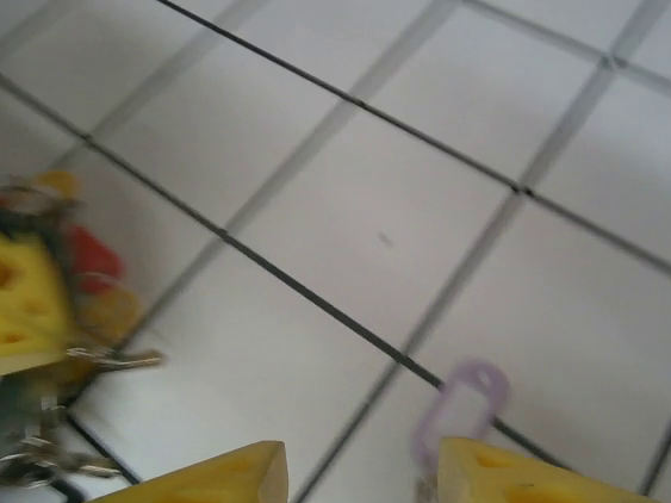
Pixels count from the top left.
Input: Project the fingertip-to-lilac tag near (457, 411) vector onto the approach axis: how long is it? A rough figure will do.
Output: approximately 0.08m
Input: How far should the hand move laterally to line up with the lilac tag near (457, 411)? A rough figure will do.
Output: 0.04m to the right
